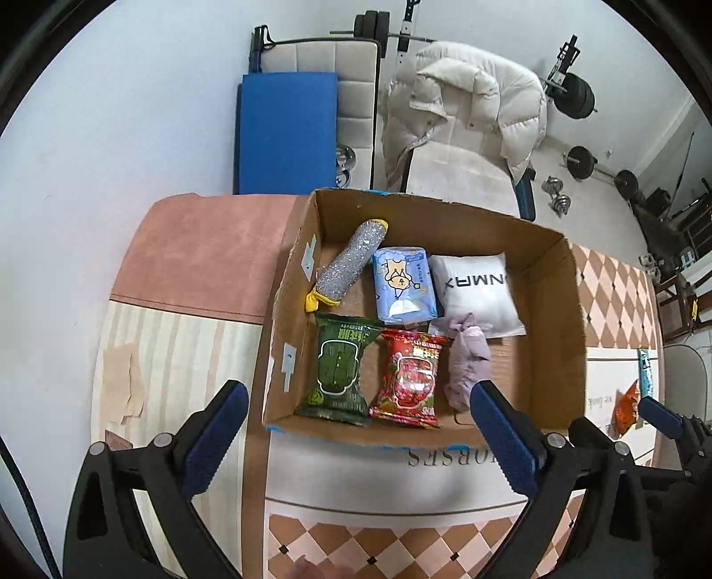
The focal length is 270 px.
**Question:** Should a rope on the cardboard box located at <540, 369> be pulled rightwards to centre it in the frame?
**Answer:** no

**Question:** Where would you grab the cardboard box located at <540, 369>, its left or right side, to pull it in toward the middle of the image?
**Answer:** left

